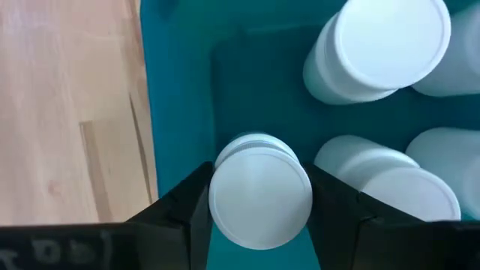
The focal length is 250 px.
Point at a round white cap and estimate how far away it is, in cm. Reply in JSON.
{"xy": [260, 187], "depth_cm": 8.4}
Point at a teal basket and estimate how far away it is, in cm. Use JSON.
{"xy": [227, 46], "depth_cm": 16.0}
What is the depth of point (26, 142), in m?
0.187
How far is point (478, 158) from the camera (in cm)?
10.1
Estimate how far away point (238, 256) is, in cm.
17.2
